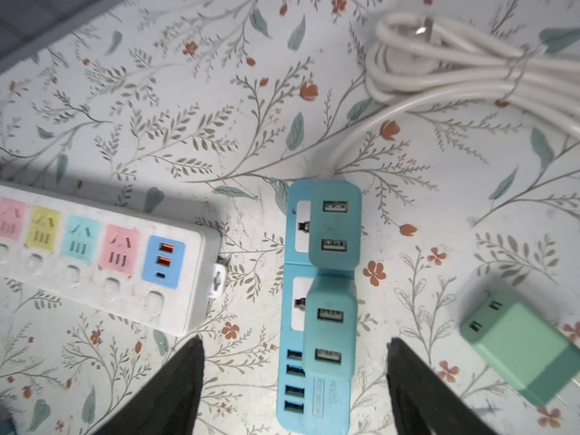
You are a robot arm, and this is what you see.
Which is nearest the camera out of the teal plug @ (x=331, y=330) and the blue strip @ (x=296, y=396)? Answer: the teal plug
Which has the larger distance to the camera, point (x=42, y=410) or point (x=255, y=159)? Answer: point (x=42, y=410)
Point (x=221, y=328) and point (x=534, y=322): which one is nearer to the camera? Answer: point (x=534, y=322)
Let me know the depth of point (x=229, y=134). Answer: 0.221 m
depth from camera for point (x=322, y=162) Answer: 0.201 m
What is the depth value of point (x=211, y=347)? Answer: 0.213 m
